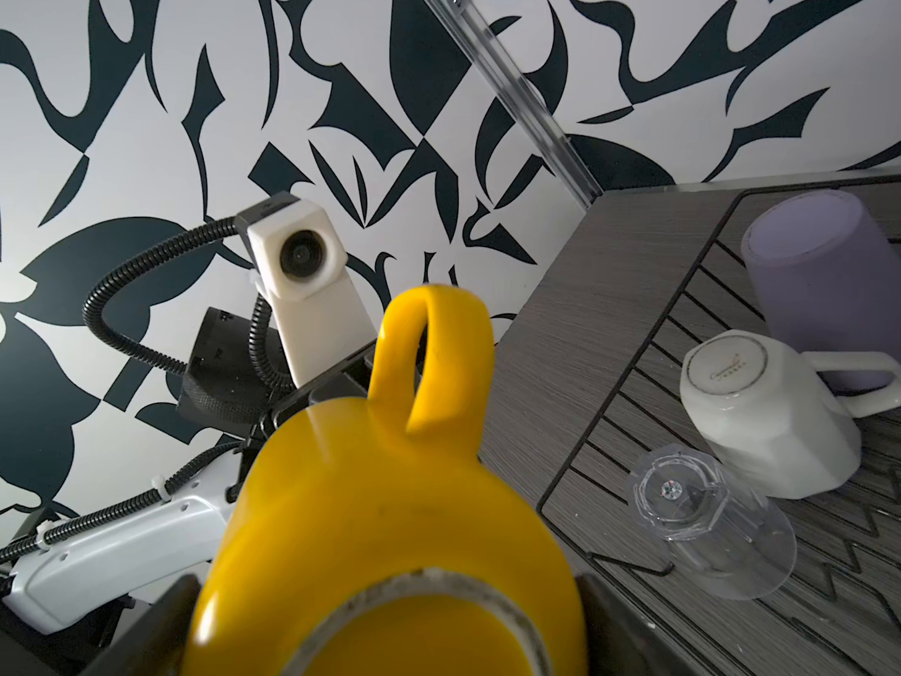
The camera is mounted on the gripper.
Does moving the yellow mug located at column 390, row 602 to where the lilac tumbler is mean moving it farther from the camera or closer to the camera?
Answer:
farther
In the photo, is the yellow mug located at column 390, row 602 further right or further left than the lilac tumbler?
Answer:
left
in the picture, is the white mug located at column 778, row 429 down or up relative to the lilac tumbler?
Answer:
down
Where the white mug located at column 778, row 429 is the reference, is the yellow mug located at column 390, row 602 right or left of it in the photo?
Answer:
left
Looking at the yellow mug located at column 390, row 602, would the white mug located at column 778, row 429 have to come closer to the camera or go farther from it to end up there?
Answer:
closer
